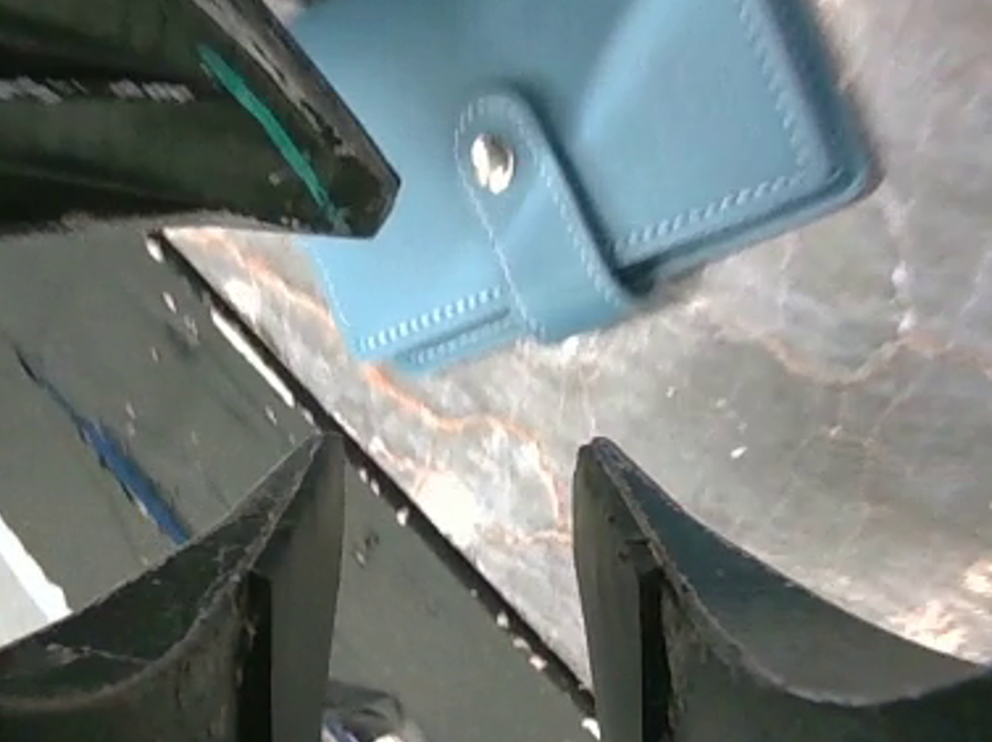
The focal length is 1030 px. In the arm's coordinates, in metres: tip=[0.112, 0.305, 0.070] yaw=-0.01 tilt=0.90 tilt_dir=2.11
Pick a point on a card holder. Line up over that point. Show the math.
Card holder: pixel (582, 64)
Going straight down, the gripper lands at: (631, 386)
Error right in the picture ≈ -0.001 m
Error up in the picture ≈ 0.059 m
Picture right, in the arm's axes = (cos(yaw), sin(yaw)) = (cos(-0.01), sin(-0.01)) = (1.000, -0.010)
Picture up, in the arm's axes = (-sin(yaw), cos(yaw)) = (0.010, 1.000)
Move = error right · picture right + error up · picture up = -0.001 · (1.000, -0.010) + 0.059 · (0.010, 1.000) = (0.000, 0.059) m
New position = tip + move = (0.112, 0.305) + (0.000, 0.059) = (0.112, 0.364) m
Length of the move = √(0.000² + 0.059²) = 0.059 m
Lined up before moving (within 0.02 m)? 0.059 ≥ 0.02, so no
